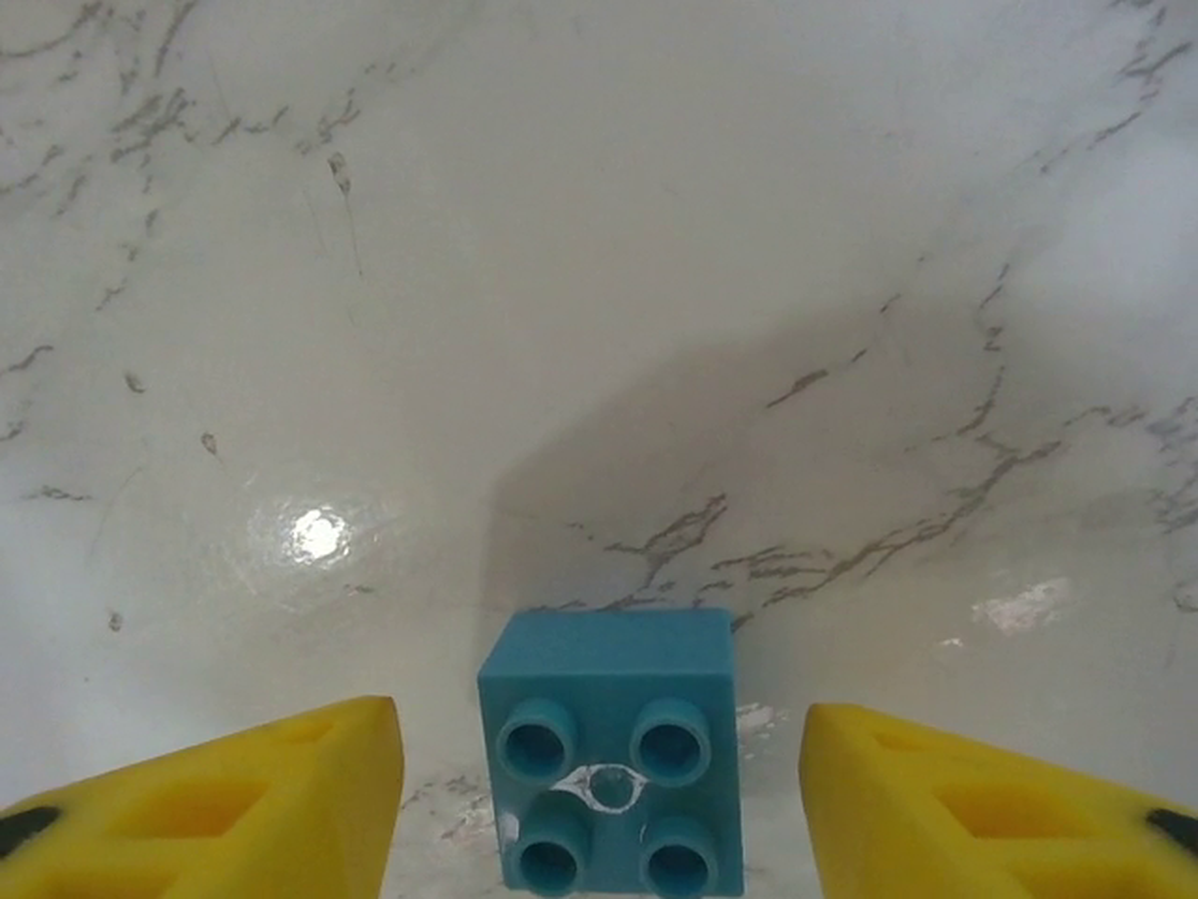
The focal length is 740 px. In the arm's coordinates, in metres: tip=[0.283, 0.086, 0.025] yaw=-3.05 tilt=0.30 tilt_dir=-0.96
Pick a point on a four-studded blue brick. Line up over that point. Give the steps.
Four-studded blue brick: pixel (609, 772)
Where the gripper would land: (603, 740)
Error right in the image: about 0.001 m
Error up in the image: about -0.002 m
Image right, in the arm's axes = (cos(yaw), sin(yaw)) = (cos(-3.05), sin(-3.05)) = (-0.996, -0.091)
Image up, in the arm's axes = (-sin(yaw), cos(yaw)) = (0.091, -0.996)
Move = error right * image right + error up * image up = 0.001 * (-0.996, -0.091) + (-0.002) * (0.091, -0.996) = (-0.001, 0.002) m
New position = tip + move = (0.283, 0.086) + (-0.001, 0.002) = (0.282, 0.088) m
Length of the move = sqrt((-0.001)^2 + 0.002^2) = 0.002 m
Lined up already (within 0.02 m)? 0.002 < 0.02, so yes
